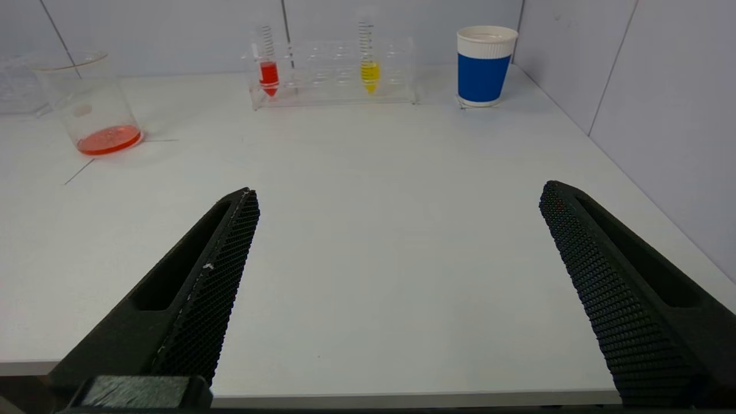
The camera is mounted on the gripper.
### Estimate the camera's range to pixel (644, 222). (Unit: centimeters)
The camera is separated from pixel (644, 222) by 32.4 centimeters.

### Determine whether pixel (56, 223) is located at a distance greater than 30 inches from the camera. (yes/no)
no

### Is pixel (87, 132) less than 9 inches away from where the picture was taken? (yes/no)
no

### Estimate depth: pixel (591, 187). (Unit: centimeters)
From where the picture was taken, pixel (591, 187) is about 36.7 centimeters away.

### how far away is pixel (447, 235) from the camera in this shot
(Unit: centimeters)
The distance from the camera to pixel (447, 235) is 31.9 centimeters.

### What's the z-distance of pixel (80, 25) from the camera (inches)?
Pixel (80, 25) is at a depth of 25.1 inches.

